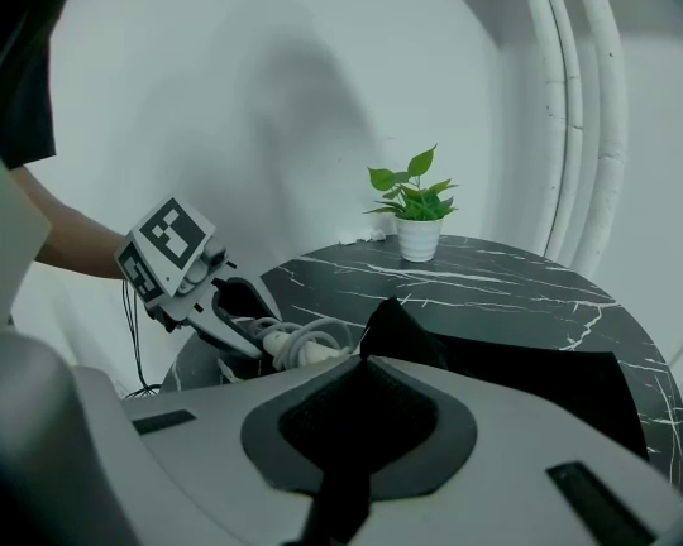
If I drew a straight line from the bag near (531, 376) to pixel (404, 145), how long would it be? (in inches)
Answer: about 23.6 in
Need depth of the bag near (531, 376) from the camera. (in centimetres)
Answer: about 14.0 cm
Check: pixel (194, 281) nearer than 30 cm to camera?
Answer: yep
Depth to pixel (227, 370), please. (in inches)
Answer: about 8.7 in
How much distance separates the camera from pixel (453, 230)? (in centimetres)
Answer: about 67.0 cm
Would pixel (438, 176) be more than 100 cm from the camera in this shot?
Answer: nope
